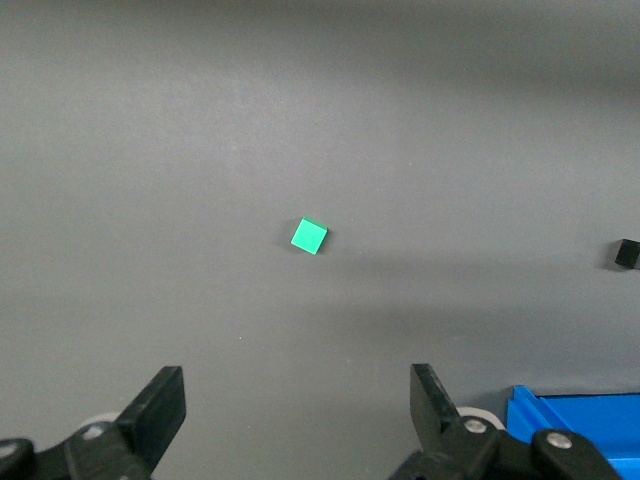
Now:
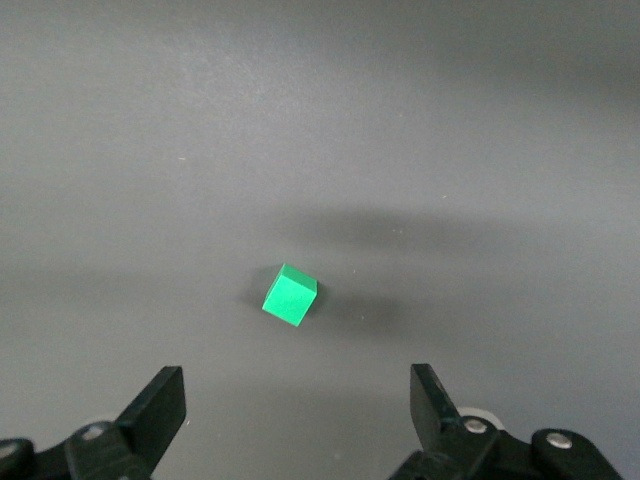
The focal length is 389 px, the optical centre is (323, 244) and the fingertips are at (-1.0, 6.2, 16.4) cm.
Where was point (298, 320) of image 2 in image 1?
[315, 249]
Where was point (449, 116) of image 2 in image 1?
[409, 110]
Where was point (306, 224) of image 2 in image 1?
[316, 188]
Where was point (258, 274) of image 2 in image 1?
[286, 224]
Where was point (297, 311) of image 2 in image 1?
[314, 243]
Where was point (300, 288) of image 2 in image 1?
[316, 229]
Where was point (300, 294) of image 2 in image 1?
[316, 233]
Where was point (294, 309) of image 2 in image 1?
[312, 242]
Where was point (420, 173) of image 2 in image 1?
[393, 149]
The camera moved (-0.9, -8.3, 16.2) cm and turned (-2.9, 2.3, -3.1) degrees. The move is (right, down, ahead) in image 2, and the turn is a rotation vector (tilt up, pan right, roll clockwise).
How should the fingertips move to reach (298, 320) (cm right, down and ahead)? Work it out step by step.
In image 1: (315, 249)
Lens distortion: small
Corrected for the turn = (315, 249) rotated by (2.9, -2.3, 3.1) degrees = (300, 228)
Parallax in y = 228 - 320 = -92 px
Pixels from centre = 228 - 244 = -16 px
Depth = (focal length * move down - pixels from centre * move ahead) / parallax = (389 * (-8.3) - (-16) * 16.2) / (-92) = (-3228.7 - (-259.2)) / (-92) = -2969.5 / (-92) = 32.3 cm
Right of the camera = (x - centre x) * depth / focal length = (298 - 323) * 32.3 / 389 = -2.1 cm
Down from the camera = (y - centre y) * depth / focal length = (320 - 244) * 32.3 / 389 = 6.3 cm
From the fingertips = (right, down, depth) - fingertips = (-2.1, 6.3, 32.3) - (-1.0, 6.2, 16.4) = (-1.1, 0.1, 15.9) cm
Between the fingers? no
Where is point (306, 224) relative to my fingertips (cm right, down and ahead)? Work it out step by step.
In image 1: (316, 188)
Lens distortion: small
Corrected for the turn = (316, 188) rotated by (2.9, -2.3, 3.1) degrees = (304, 167)
Parallax in y = 167 - 224 = -57 px
Pixels from centre = 167 - 244 = -77 px
Depth = (focal length * move down - pixels from centre * move ahead) / parallax = (389 * (-8.3) - (-77) * 16.2) / (-57) = (-3228.7 - (-1247.4)) / (-57) = -1981.3 / (-57) = 34.8 cm
Right of the camera = (x - centre x) * depth / focal length = (306 - 323) * 34.8 / 389 = -1.5 cm
Down from the camera = (y - centre y) * depth / focal length = (224 - 244) * 34.8 / 389 = -1.8 cm
From the fingertips = (right, down, depth) - fingertips = (-1.5, -1.8, 34.8) - (-1.0, 6.2, 16.4) = (-0.5, -8.0, 18.4) cm
Between the fingers? no
